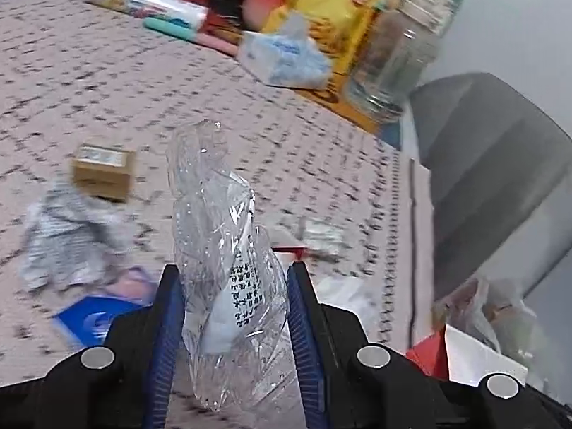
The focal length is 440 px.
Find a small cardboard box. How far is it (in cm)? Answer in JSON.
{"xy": [100, 172], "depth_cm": 31.4}
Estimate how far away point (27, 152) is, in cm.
33.6
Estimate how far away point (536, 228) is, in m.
1.075
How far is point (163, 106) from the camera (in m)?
0.481
